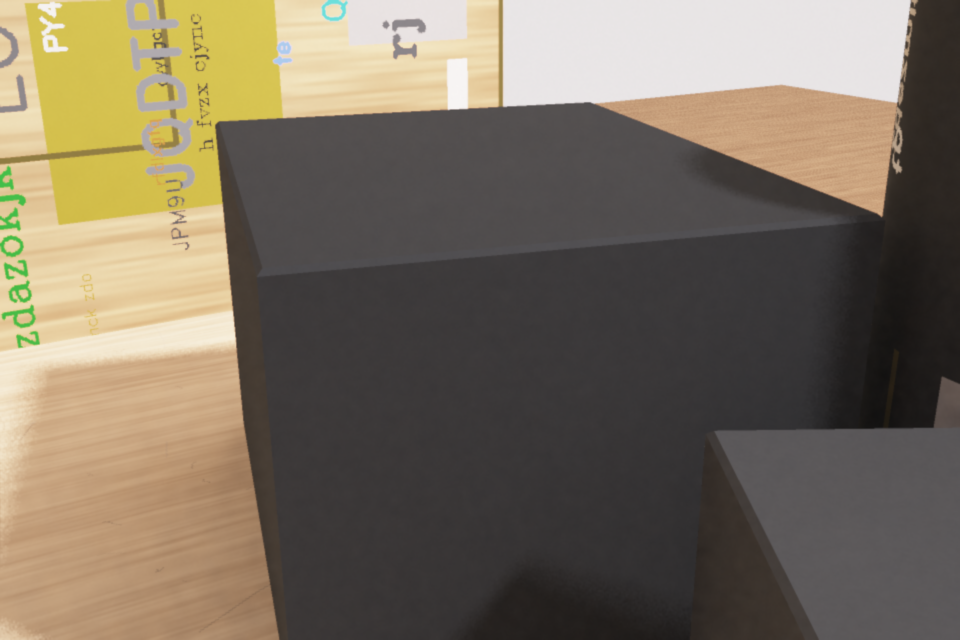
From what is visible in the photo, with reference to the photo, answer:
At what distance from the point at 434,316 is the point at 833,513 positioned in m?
0.052

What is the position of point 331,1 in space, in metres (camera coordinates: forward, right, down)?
(0.380, -0.054, -0.117)

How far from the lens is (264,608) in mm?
180

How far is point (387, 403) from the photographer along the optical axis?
0.133 m

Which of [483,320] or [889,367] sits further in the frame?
[889,367]

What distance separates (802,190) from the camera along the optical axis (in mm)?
158

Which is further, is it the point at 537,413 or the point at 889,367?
the point at 889,367

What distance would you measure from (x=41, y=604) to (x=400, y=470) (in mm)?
85

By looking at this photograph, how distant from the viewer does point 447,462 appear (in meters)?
0.138

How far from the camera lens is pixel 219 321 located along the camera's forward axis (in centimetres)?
31.4

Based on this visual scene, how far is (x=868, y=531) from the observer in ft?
0.344

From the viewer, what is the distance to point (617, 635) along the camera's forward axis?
0.157 metres

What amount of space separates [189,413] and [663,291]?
0.152 metres

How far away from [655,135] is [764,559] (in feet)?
0.382

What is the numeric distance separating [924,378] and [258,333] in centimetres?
9.7

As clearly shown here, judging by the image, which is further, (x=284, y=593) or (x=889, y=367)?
(x=889, y=367)

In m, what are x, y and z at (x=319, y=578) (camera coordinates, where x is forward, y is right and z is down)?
(0.139, -0.021, 0.035)

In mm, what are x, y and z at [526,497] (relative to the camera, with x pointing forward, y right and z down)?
(144, 6, 25)

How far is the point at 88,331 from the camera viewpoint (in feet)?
1.221

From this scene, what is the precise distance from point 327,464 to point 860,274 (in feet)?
0.258

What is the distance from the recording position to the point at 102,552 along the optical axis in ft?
0.645
